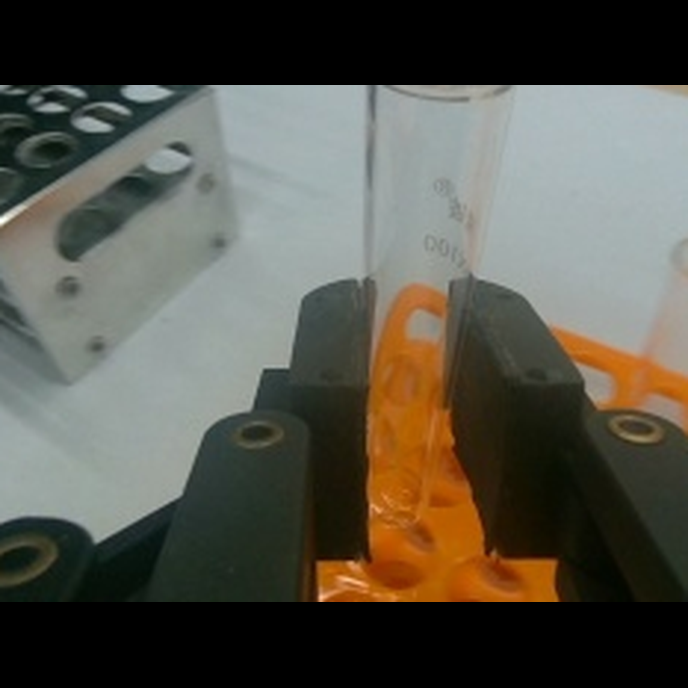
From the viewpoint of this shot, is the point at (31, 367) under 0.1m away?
No.

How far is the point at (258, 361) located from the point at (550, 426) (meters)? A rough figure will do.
About 0.18m.

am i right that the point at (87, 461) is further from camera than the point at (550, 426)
Yes.

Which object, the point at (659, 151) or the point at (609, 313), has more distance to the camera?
I'd go with the point at (659, 151).

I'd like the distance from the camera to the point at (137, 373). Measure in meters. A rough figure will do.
Close to 0.25m.

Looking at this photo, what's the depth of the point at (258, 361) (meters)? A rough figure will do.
Roughly 0.25m.

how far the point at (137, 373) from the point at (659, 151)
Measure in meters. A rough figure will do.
The distance is about 0.28m.

